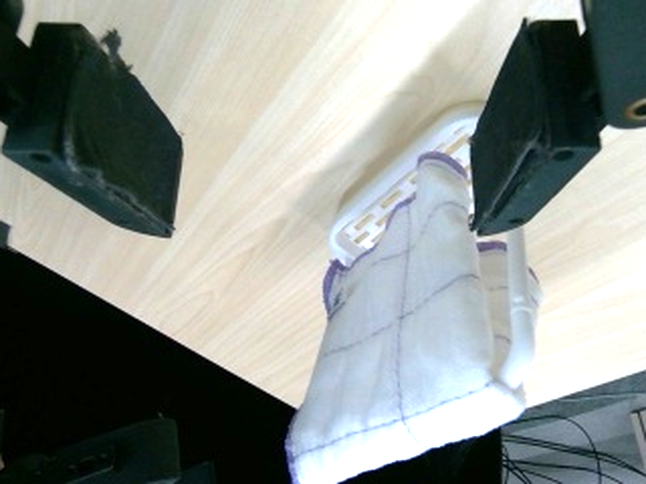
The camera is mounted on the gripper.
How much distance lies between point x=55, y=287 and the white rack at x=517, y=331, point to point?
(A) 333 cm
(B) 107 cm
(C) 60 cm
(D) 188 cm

(B)

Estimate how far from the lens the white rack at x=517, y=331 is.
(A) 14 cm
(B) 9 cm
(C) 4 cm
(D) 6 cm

(A)

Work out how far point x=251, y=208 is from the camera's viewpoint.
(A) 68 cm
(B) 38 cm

(B)

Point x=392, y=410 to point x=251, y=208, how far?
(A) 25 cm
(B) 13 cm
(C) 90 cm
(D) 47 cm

(A)

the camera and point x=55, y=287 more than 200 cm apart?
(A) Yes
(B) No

(B)

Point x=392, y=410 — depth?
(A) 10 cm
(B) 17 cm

(B)

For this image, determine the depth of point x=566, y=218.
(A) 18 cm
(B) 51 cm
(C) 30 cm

(C)

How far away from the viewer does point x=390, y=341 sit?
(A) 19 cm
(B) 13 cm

(A)

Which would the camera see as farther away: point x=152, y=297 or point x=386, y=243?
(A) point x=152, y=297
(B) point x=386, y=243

(A)

